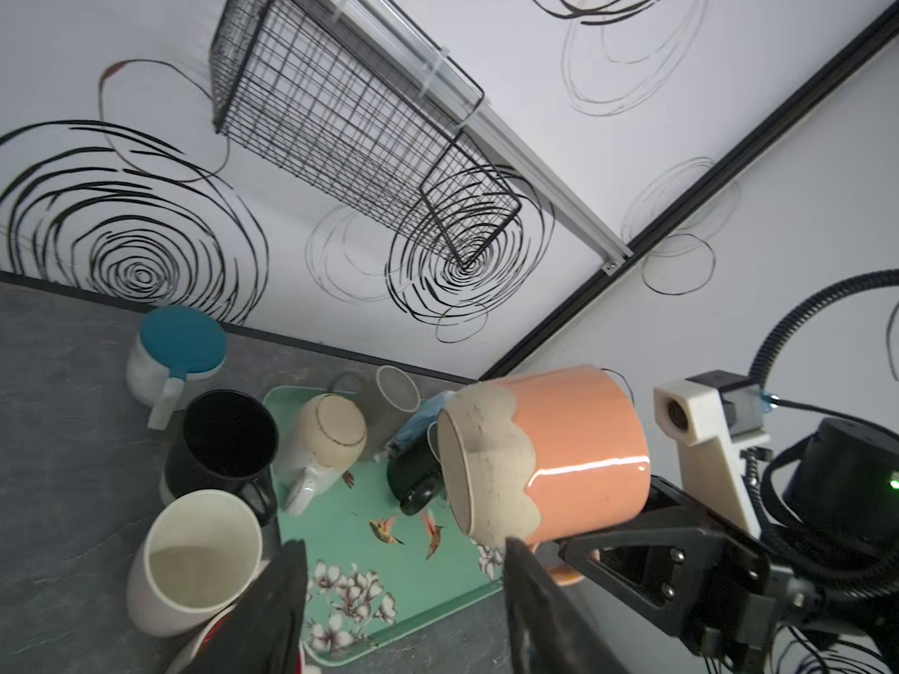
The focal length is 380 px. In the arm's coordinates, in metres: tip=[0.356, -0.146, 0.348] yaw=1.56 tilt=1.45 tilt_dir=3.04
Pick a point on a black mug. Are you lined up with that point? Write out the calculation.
Black mug: at (223, 448)
Where the gripper would land if it went straight down: below the image
Offset right in the image ≈ -0.012 m
Offset up in the image ≈ 0.228 m
Image right, in the arm's axes = (cos(yaw), sin(yaw)) = (cos(1.56), sin(1.56)) = (0.011, 1.000)
Image up, in the arm's axes = (-sin(yaw), cos(yaw)) = (-1.000, 0.011)
Move = offset right × image right + offset up × image up = -0.012 × (0.011, 1.000) + 0.228 × (-1.000, 0.011) = (-0.228, -0.009) m
Goal = tip + move = (0.356, -0.146) + (-0.228, -0.009) = (0.128, -0.155) m
Length of the move = √((-0.228)² + (-0.009)²) = 0.228 m
Lined up (within 0.02 m)? 0.228 ≥ 0.02, so no
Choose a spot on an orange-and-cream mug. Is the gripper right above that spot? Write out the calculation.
Orange-and-cream mug: at (544, 453)
Where the gripper would land if it went straight down: below the image
Offset right in the image ≈ 0.092 m
Offset up in the image ≈ 0.076 m
Image right, in the arm's axes = (cos(yaw), sin(yaw)) = (cos(1.56), sin(1.56)) = (0.011, 1.000)
Image up, in the arm's axes = (-sin(yaw), cos(yaw)) = (-1.000, 0.011)
Move = offset right × image right + offset up × image up = 0.092 × (0.011, 1.000) + 0.076 × (-1.000, 0.011) = (-0.075, 0.093) m
Goal = tip + move = (0.356, -0.146) + (-0.075, 0.093) = (0.281, -0.053) m
Length of the move = √((-0.075)² + 0.093²) = 0.119 m
Lined up (within 0.02 m)? 0.119 ≥ 0.02, so no
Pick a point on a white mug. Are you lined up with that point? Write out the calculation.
White mug: at (326, 438)
Where the gripper would land if it went straight down: below the image
Offset right in the image ≈ 0.075 m
Offset up in the image ≈ 0.241 m
Image right, in the arm's axes = (cos(yaw), sin(yaw)) = (cos(1.56), sin(1.56)) = (0.011, 1.000)
Image up, in the arm's axes = (-sin(yaw), cos(yaw)) = (-1.000, 0.011)
Move = offset right × image right + offset up × image up = 0.075 × (0.011, 1.000) + 0.241 × (-1.000, 0.011) = (-0.240, 0.078) m
Goal = tip + move = (0.356, -0.146) + (-0.240, 0.078) = (0.116, -0.068) m
Length of the move = √((-0.240)² + 0.078²) = 0.252 m
Lined up (within 0.02 m)? 0.252 ≥ 0.02, so no
